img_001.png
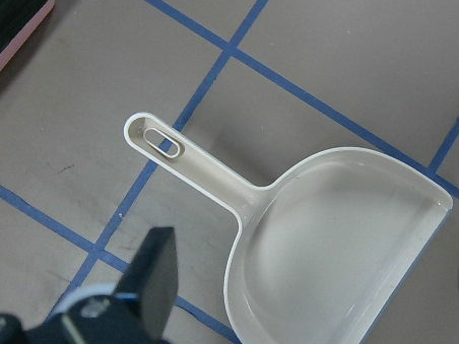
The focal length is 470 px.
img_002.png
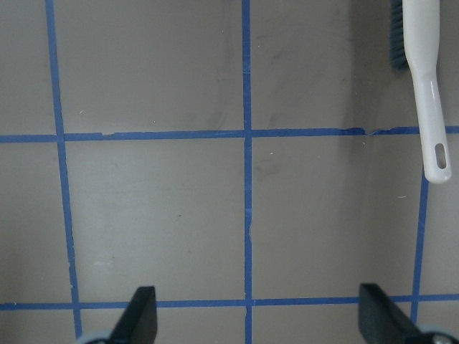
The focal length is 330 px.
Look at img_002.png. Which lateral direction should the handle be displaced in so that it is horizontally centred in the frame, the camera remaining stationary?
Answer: left
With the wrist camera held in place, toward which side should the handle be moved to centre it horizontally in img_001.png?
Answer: right
